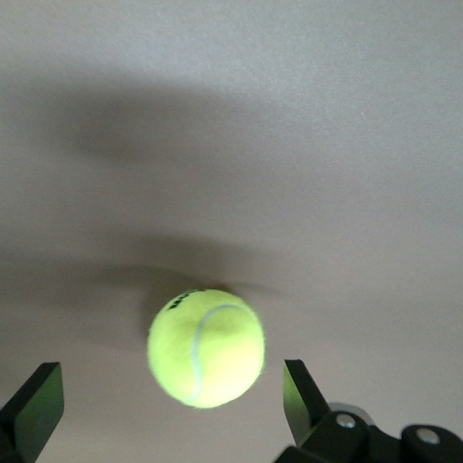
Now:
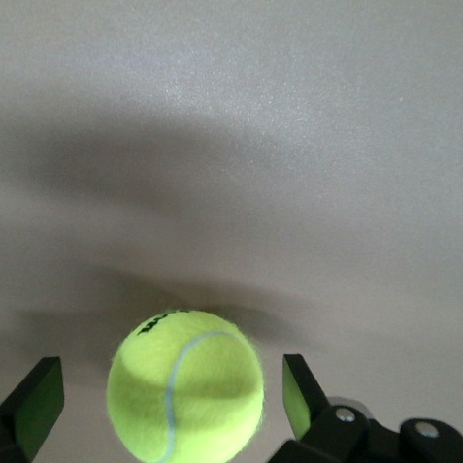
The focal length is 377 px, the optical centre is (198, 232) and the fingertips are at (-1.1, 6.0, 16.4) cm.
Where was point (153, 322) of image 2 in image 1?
[178, 300]
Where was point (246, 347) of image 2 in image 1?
[250, 315]
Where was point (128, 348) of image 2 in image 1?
[161, 322]
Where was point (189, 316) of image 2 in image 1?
[206, 294]
